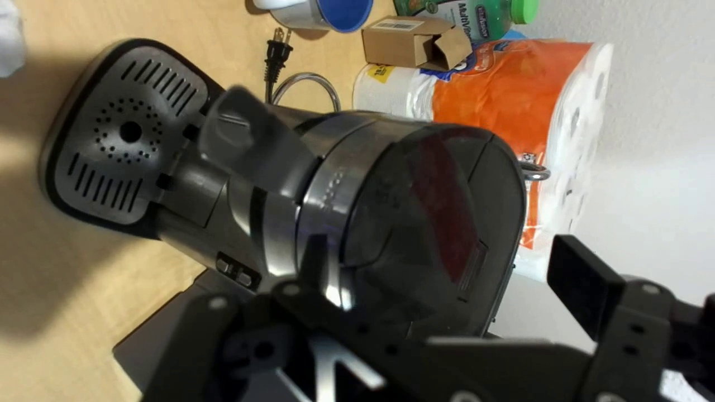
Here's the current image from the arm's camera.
i need the depth for the point at (644, 320)
Reply in plain English.
Around 9.6 cm.
Which one is closer up, the point at (46, 127) or the point at (343, 355)? Reply in plain English.
The point at (343, 355) is nearer the lens.
Is it the point at (451, 37) or the point at (367, 383) that's farther from the camera? Reply in plain English.
The point at (451, 37) is the more distant one.
Depth to the point at (525, 355), please. Reply in plain English.
The depth is 9.3 cm.
Please report the distance between the lens and the point at (691, 174). Reply in plain English.
About 69.0 cm.
how far between the point at (367, 383) and the point at (691, 174)
Reply in plain English.
It comes to 82.8 cm.
Please determine how far apart the point at (343, 355) and the point at (46, 127) are. Reply in plain English.
Best guess: 35.0 cm.
